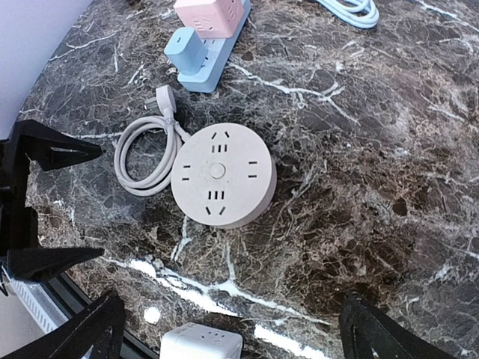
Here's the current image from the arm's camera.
The blue power strip's position minus the fingertip position, in camera axes x right, y down, z forward, units of m: what is it?
(-0.038, -0.193, 0.184)
